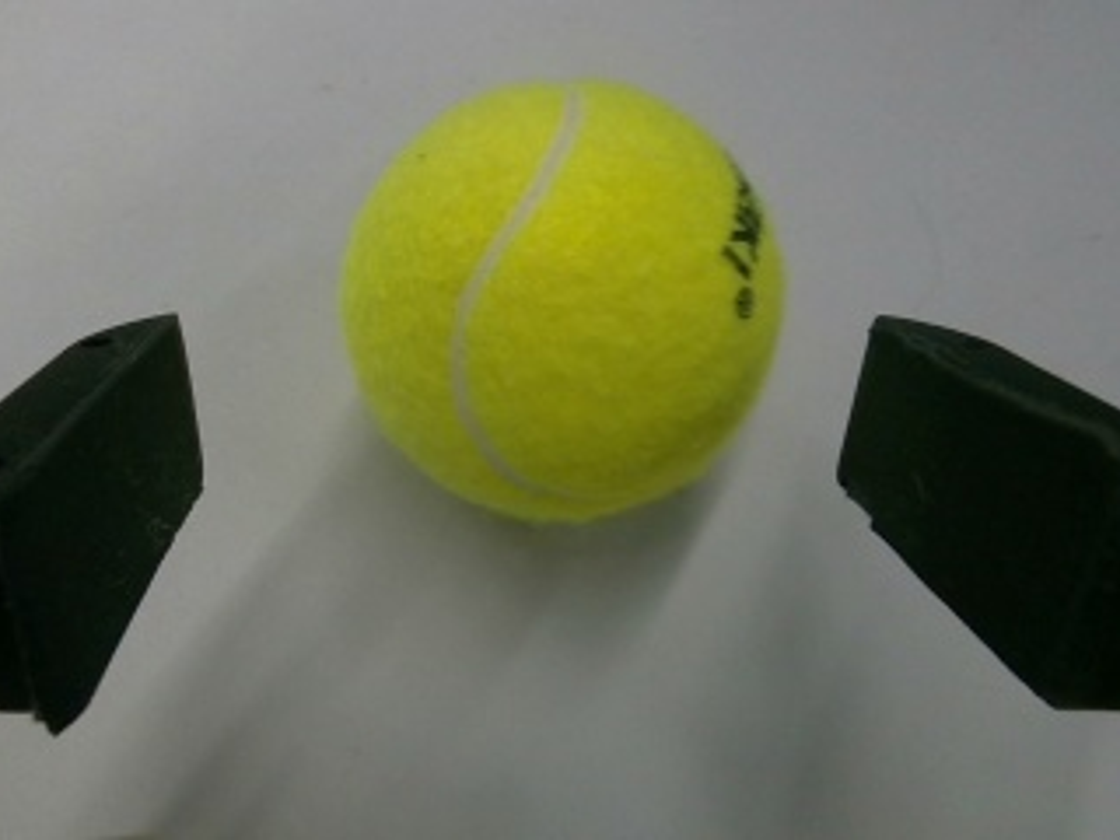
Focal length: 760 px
Query: 10cm of clearance, enough for the tennis ball? (Y/N)
Result: Y
